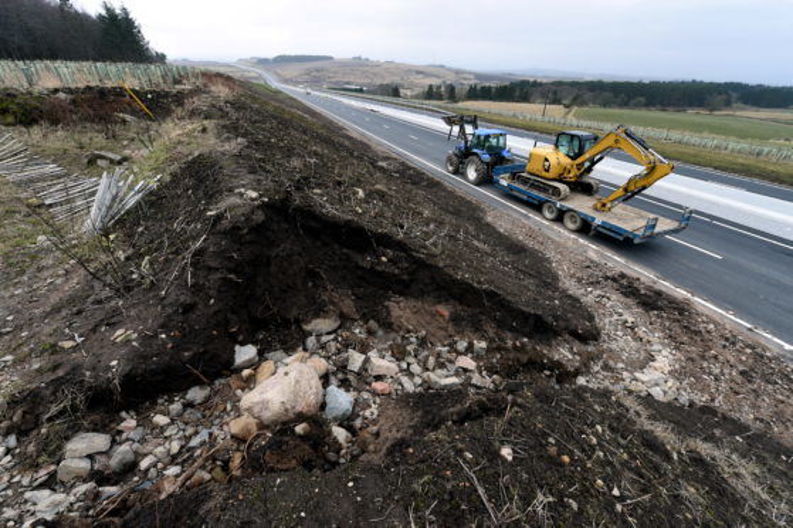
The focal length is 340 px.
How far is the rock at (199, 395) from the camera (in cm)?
363.1
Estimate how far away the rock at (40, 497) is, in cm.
259.2
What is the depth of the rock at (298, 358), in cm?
417.8
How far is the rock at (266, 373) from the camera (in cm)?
394.3
